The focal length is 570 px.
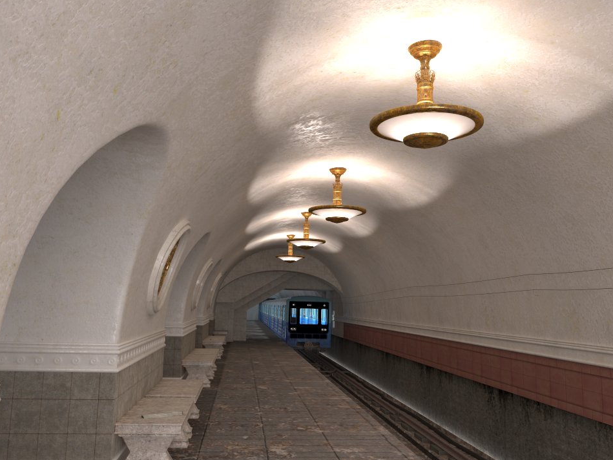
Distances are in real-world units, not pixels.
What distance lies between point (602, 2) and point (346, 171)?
6.19 metres

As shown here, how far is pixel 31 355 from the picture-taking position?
5173 mm

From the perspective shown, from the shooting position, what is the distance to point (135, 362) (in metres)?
6.09

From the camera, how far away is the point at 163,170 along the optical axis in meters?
4.79

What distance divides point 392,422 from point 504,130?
8953 mm

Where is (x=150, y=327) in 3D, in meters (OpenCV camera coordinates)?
(-1.95, 1.22, 7.16)

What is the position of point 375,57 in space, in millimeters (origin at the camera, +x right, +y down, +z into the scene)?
(654, -1635, 5416)

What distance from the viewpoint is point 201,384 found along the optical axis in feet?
26.2

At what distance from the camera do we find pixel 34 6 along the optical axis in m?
1.94

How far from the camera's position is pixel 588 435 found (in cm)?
757

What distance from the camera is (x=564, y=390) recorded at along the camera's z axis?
7.95 m

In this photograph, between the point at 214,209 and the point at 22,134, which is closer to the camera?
the point at 22,134

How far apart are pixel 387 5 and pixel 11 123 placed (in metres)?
3.16

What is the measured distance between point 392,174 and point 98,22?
25.5 ft

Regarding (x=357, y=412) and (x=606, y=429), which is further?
(x=357, y=412)

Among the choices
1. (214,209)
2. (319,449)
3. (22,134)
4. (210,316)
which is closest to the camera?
(22,134)

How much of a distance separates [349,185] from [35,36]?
9.39 metres

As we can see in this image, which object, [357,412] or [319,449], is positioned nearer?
[319,449]

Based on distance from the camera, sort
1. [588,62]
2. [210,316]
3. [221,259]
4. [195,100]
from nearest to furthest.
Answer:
[195,100] → [588,62] → [221,259] → [210,316]

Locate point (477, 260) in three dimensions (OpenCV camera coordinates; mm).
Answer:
(3032, 532, 10210)

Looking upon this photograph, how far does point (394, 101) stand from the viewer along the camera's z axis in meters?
6.69

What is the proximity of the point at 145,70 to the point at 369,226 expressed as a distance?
1144 centimetres

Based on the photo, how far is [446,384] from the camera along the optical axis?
41.7 feet
